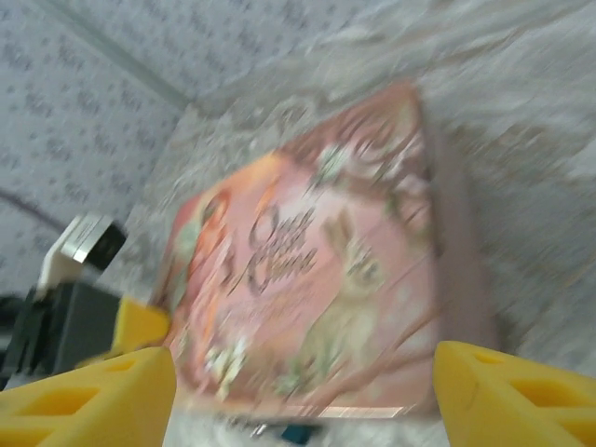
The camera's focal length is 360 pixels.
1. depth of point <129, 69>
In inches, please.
30.9 inches, roughly.
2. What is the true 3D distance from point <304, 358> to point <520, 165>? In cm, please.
The distance is about 18.1 centimetres.
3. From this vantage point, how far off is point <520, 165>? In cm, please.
Somewhere near 22.9 centimetres.
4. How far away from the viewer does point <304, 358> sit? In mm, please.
Roughly 167 millimetres.
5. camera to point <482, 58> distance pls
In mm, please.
Close to 290 millimetres.
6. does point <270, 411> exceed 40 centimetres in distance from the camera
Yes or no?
no
